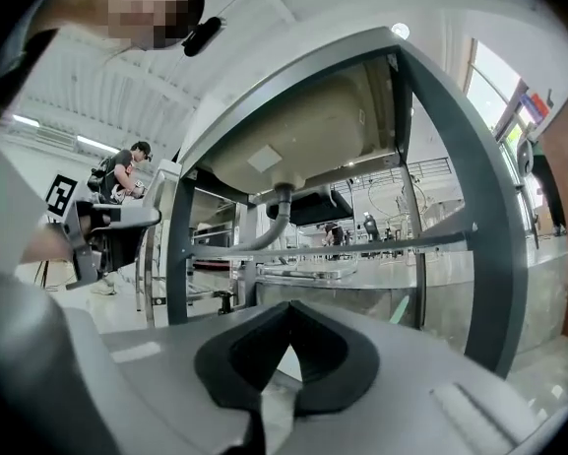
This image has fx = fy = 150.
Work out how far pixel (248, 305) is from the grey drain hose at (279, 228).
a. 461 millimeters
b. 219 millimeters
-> a
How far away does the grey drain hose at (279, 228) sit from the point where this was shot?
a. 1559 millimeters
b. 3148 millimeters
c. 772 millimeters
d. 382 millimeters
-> d
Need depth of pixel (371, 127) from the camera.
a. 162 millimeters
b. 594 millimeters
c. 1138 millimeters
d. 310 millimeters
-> d
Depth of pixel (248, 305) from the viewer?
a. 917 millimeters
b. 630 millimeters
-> b
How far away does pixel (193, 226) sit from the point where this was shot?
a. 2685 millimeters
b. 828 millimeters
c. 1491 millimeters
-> b
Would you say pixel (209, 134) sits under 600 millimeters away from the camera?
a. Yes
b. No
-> a
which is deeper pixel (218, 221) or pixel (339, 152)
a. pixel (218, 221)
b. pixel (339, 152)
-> a
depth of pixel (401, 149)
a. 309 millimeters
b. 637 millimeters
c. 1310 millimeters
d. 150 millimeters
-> a
